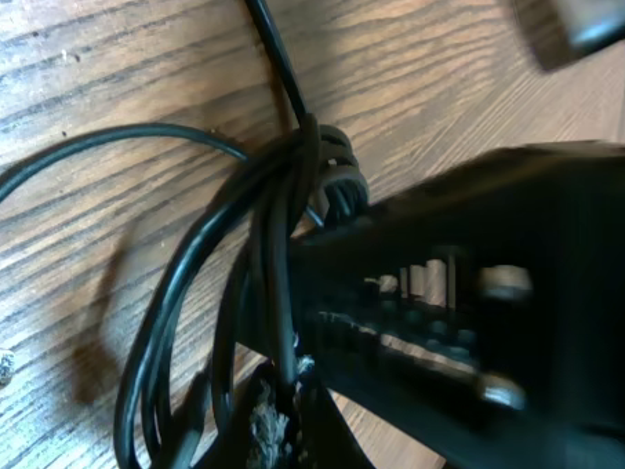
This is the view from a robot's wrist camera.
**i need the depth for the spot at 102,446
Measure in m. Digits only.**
0.131

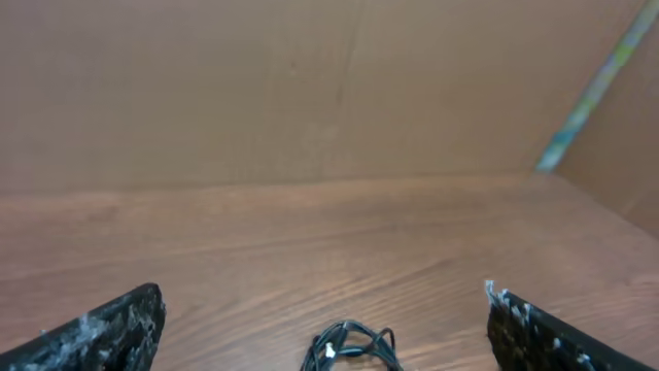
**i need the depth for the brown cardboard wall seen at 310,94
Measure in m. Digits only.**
0.590

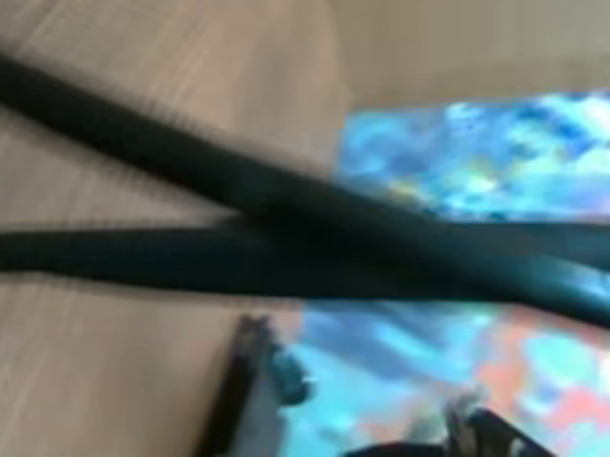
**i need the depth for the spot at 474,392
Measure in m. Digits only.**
1.291

